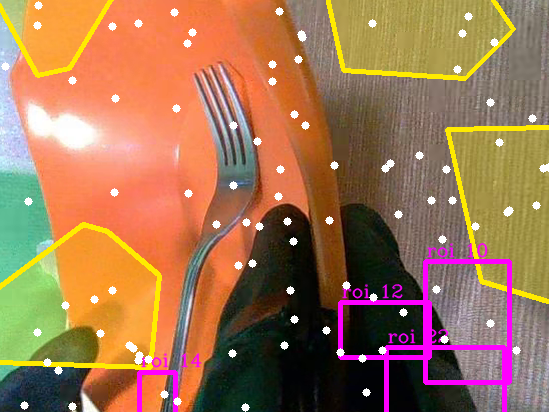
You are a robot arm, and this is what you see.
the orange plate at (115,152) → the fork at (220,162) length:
0.070 meters
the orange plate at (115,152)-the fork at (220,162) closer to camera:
the fork
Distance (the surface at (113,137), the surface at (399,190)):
0.140 meters
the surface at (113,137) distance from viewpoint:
0.198 meters
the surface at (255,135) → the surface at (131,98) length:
0.073 meters
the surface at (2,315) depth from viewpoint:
0.345 meters
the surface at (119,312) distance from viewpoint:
0.207 meters
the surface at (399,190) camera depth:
0.128 meters
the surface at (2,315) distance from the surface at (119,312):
0.205 meters
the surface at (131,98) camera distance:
0.184 meters
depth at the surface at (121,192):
0.207 meters
